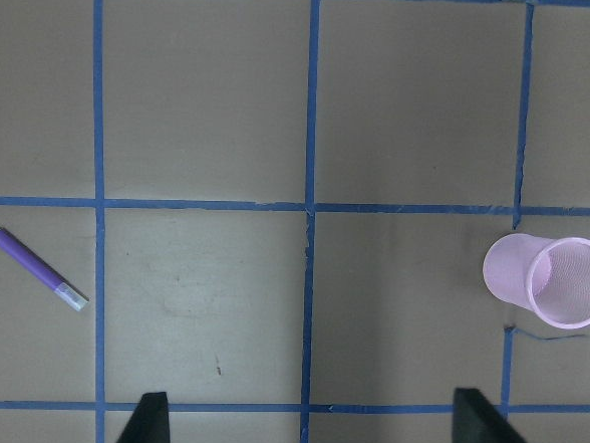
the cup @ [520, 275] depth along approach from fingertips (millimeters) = 299
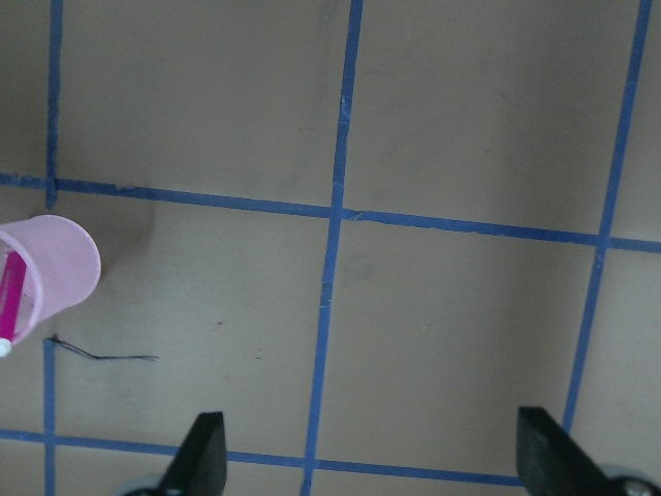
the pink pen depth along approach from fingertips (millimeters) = 207
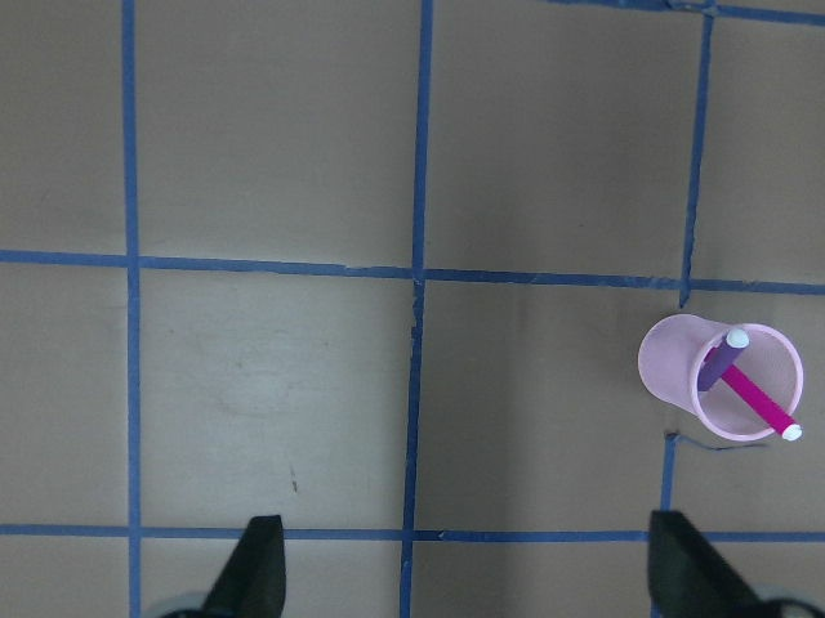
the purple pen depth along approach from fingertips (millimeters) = 276
